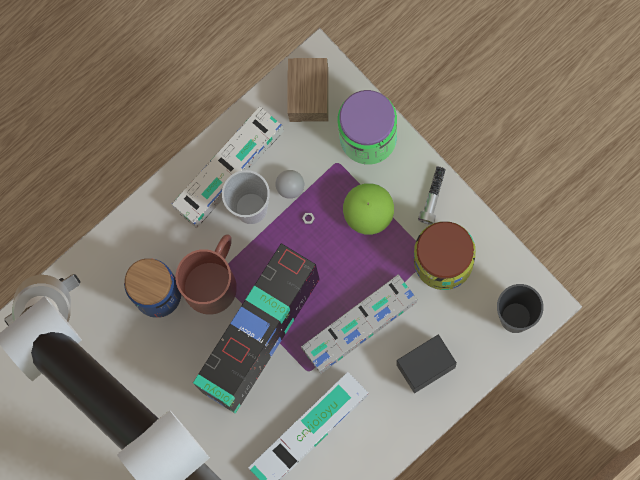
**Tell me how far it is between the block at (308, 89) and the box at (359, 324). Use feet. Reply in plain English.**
Around 1.2 feet.

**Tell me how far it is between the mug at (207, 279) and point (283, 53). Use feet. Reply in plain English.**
Around 3.6 feet.

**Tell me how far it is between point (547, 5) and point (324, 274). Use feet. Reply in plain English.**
Around 3.9 feet.

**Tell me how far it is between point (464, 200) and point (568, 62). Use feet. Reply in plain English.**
Around 3.4 feet.

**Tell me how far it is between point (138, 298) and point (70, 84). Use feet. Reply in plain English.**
Around 4.0 feet.

